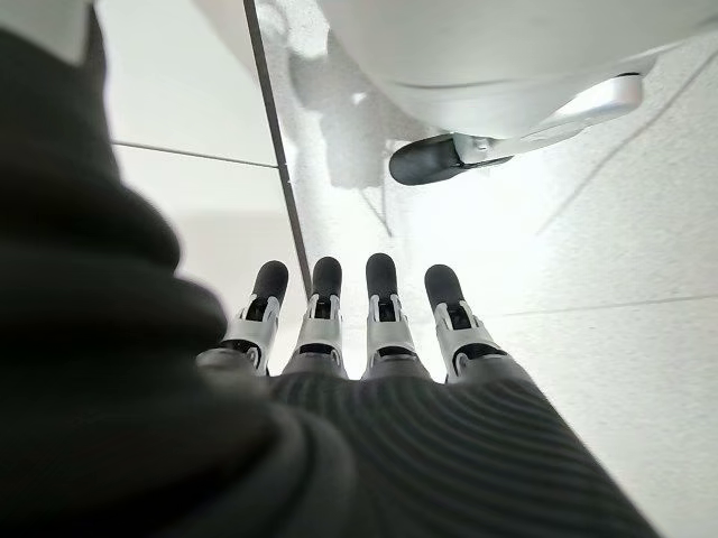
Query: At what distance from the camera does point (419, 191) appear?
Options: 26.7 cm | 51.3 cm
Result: 51.3 cm
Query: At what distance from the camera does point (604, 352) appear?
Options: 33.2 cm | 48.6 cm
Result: 48.6 cm
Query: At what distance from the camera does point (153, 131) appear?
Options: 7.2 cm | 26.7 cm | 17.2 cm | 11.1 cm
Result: 26.7 cm
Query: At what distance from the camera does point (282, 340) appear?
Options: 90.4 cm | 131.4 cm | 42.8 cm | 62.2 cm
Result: 42.8 cm
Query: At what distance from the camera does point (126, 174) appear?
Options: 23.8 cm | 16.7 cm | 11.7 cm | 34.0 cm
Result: 23.8 cm
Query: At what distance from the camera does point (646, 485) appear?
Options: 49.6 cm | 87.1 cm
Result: 49.6 cm
